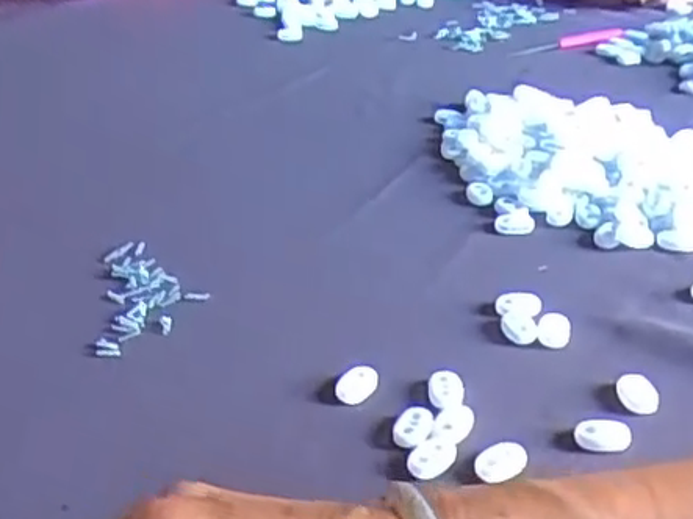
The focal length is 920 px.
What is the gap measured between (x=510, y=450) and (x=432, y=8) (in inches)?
24.87

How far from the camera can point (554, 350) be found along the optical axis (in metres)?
0.447

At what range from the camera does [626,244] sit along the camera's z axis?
52.2cm

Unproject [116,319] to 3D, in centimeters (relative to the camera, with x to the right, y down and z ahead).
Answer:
(-12.1, 3.2, 48.9)

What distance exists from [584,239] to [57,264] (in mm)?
309

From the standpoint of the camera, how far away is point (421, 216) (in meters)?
0.573

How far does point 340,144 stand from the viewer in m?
0.663

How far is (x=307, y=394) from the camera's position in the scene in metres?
0.431

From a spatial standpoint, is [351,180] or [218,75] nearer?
[351,180]

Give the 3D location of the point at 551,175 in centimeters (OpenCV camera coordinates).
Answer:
(12.7, -5.2, 57.1)

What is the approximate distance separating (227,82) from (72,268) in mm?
302

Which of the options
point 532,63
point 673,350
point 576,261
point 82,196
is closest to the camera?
point 673,350

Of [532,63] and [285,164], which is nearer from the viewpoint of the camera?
[285,164]

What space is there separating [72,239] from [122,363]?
141 mm

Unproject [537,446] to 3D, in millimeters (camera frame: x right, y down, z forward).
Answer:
(82, 80, 393)

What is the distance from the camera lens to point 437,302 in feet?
1.624

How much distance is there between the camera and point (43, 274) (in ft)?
1.787

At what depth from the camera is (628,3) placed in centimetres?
88.7

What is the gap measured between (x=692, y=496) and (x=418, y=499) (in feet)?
0.282

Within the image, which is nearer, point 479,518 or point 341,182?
point 479,518

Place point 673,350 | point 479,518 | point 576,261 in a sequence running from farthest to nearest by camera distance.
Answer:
point 576,261 > point 673,350 > point 479,518

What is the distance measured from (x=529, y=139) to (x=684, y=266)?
0.156 metres

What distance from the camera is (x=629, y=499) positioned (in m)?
0.282
